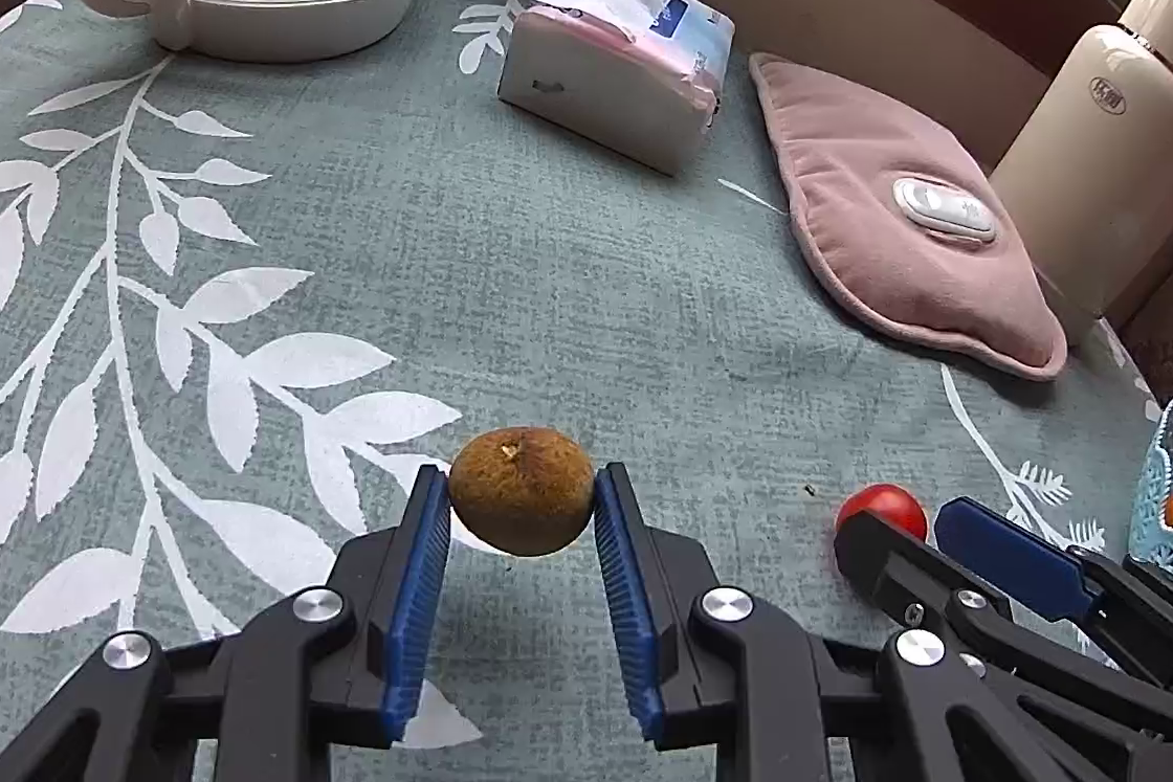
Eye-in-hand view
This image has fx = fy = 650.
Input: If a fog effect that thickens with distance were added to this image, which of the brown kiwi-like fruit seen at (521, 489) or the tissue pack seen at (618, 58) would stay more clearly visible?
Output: The brown kiwi-like fruit
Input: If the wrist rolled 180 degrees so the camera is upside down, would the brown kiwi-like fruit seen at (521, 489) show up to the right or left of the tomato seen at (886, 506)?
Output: Right
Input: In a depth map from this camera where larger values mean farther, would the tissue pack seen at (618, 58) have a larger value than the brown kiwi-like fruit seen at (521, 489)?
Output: Yes
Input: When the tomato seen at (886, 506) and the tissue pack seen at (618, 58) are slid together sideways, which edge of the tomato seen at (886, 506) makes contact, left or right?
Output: Left
